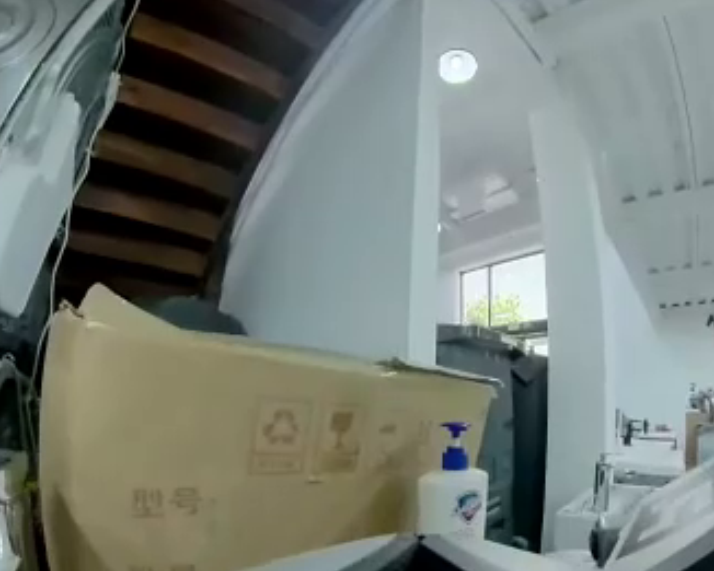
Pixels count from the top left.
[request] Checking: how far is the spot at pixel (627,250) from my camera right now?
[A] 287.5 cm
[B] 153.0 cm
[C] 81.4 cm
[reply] [A]
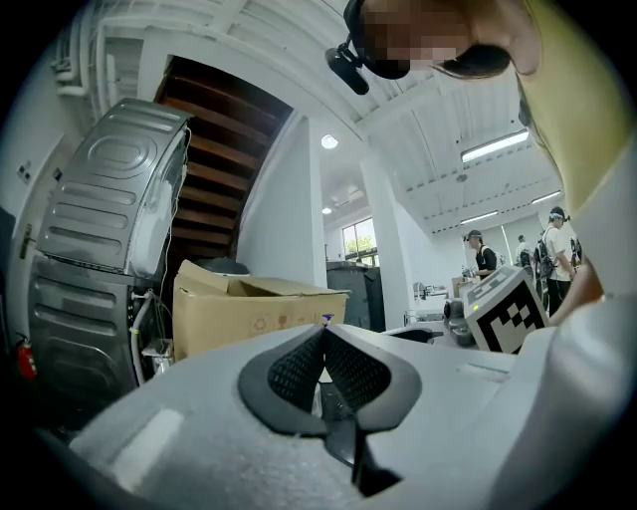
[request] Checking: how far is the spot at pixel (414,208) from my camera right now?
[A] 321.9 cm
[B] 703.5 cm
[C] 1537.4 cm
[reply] [A]
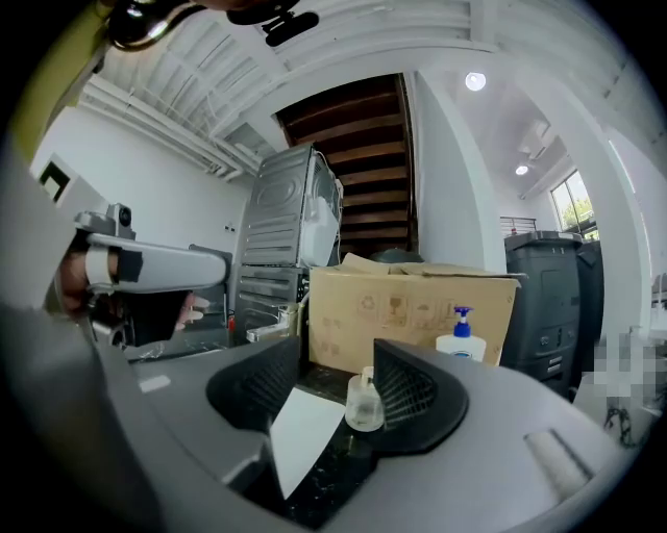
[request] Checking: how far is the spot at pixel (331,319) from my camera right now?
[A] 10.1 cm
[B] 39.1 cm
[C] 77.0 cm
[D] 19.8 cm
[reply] [B]
